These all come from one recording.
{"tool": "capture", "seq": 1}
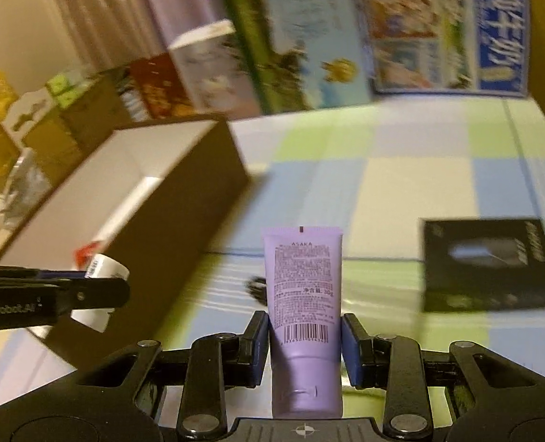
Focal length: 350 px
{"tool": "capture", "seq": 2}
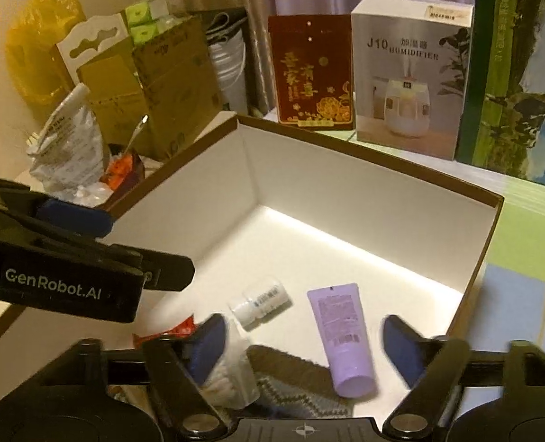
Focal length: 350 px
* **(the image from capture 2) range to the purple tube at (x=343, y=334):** 0.24 metres
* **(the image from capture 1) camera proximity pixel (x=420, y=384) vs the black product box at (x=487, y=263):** Pixel (x=420, y=384)
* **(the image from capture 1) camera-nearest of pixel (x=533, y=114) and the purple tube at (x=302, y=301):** The purple tube at (x=302, y=301)
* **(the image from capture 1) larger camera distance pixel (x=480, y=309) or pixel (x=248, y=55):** Pixel (x=248, y=55)
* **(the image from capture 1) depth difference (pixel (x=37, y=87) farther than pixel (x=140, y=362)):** 1.45 metres
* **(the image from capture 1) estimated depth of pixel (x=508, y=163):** 0.39 metres
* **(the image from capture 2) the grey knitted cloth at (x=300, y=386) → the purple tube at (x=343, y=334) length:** 0.05 metres
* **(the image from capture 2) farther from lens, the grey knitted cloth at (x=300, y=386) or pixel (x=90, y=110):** Pixel (x=90, y=110)
